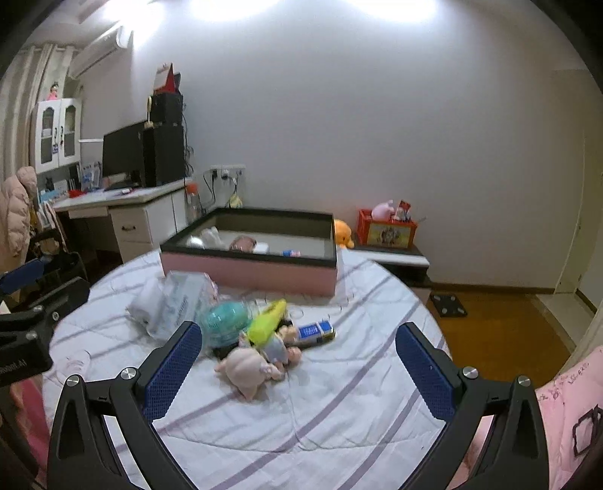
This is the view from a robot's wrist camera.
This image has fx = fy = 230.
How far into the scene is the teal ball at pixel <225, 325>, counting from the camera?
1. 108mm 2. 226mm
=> 2. 226mm
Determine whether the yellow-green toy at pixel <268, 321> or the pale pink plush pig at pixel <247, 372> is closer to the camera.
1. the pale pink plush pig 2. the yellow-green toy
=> 1. the pale pink plush pig
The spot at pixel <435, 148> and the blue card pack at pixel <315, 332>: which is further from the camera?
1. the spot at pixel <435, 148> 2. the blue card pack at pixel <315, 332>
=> 1. the spot at pixel <435, 148>
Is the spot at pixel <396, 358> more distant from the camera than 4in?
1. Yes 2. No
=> 1. Yes
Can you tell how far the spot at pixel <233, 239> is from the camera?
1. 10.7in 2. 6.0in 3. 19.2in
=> 3. 19.2in
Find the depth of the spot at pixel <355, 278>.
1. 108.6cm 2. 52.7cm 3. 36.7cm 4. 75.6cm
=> 3. 36.7cm
